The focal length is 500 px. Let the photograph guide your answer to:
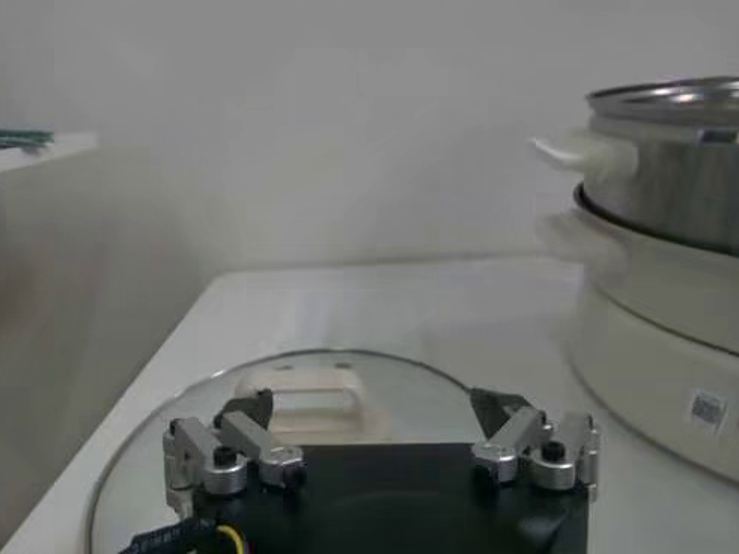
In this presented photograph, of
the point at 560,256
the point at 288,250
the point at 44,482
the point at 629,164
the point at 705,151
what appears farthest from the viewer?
the point at 44,482

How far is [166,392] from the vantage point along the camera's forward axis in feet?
1.404

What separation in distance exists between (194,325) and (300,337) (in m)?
0.128

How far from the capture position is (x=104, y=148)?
63.9 cm

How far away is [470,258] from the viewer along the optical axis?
68.5cm

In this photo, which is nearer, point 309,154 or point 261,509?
point 261,509

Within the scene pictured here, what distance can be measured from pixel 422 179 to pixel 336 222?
12.7 centimetres

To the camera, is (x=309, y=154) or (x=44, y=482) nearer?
(x=309, y=154)

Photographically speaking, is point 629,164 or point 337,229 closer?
point 629,164

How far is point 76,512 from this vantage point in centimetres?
31.1

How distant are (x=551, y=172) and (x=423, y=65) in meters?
0.212

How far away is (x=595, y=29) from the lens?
0.579 meters

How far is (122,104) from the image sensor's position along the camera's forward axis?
0.618 meters

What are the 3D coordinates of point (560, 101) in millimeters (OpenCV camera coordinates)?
(231, -213, 611)

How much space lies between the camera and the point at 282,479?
15.0 cm

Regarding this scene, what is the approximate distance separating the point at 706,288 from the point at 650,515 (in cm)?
13.6

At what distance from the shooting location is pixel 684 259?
28.0cm

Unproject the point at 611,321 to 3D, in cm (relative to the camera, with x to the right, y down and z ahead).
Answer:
(16.5, 3.0, 34.4)

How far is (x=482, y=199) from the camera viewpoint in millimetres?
660

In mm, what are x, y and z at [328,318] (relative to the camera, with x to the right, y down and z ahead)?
(-46, 46, 545)

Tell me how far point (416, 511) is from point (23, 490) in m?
1.045

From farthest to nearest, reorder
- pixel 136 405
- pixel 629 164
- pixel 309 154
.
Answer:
pixel 309 154 → pixel 136 405 → pixel 629 164

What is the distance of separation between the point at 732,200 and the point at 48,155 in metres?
0.518
